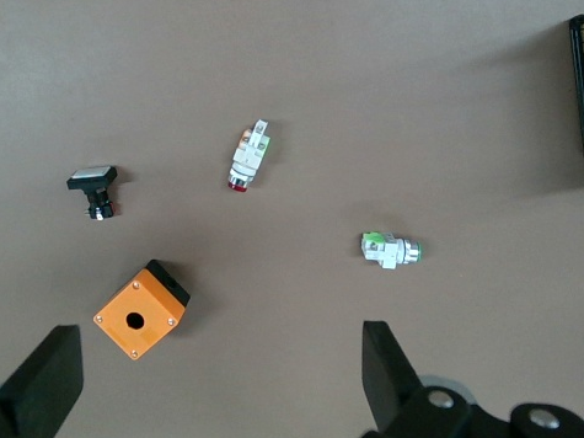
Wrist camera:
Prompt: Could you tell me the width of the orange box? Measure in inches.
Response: 3.8

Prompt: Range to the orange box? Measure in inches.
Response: 21.5

